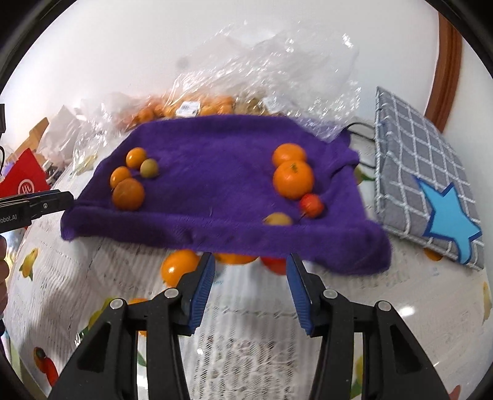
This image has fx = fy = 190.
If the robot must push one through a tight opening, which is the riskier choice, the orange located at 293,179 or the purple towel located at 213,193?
the purple towel
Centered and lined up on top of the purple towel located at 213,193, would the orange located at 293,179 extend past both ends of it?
no
